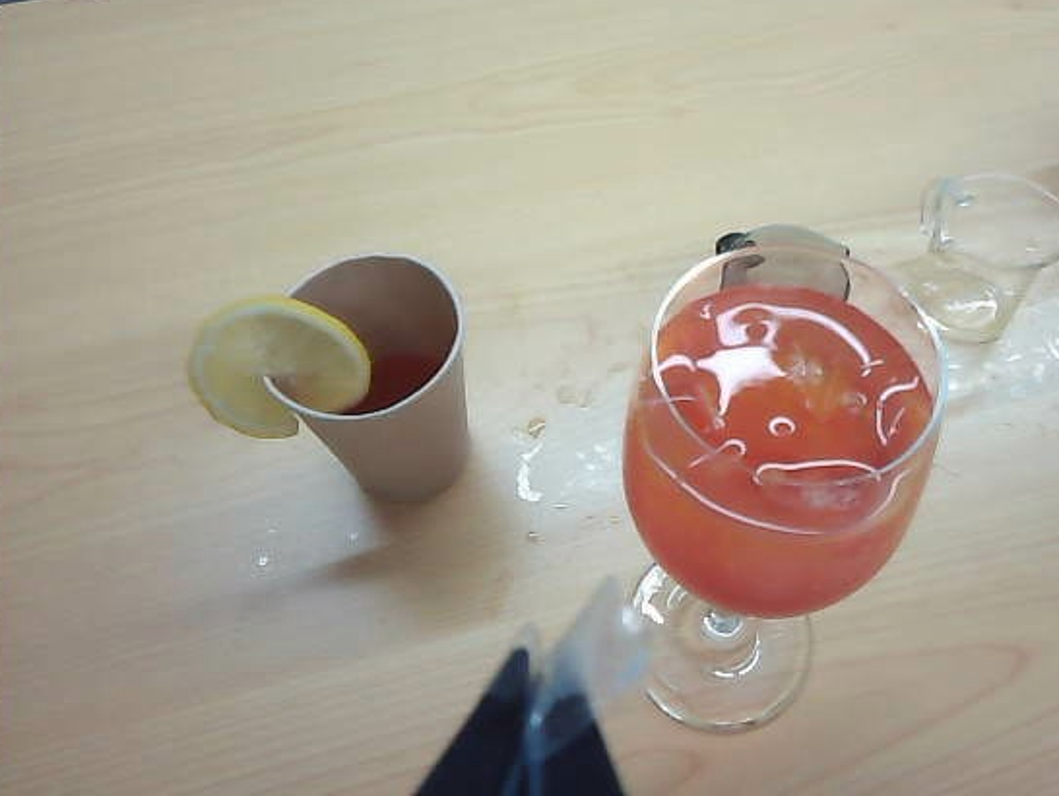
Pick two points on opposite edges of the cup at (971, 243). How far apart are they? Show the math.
Real span ≈ 7.2 cm
Endpoints: (924, 206), (1029, 289)
Span in the image = √((1029 - 924)² + (289 - 206)²) = 134 px
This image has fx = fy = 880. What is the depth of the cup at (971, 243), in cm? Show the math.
Depth = focal length · real span / span in the image = 880 · 7.2 / 134 = 47.3 cm
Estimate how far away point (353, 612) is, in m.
0.36
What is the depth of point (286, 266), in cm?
46.8
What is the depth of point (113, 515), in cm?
38.7
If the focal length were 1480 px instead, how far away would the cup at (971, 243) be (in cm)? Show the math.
Depth = focal length · real span / span in the image = 1480 · 7.2 / 134 = 79.5 cm
